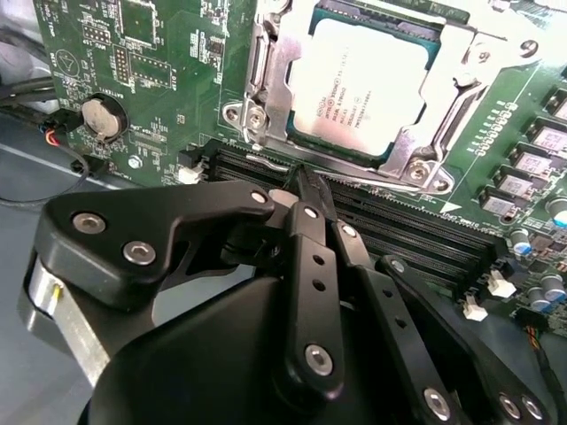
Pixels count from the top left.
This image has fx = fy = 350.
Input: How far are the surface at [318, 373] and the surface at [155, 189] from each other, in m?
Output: 0.062m.
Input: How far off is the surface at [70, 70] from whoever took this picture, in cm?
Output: 16.8cm.
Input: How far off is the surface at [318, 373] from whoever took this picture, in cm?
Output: 6.3cm.
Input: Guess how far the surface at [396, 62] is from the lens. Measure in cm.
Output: 11.8cm.
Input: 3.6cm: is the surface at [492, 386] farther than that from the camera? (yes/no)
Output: Yes.
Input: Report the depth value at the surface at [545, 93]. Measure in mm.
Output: 117mm.
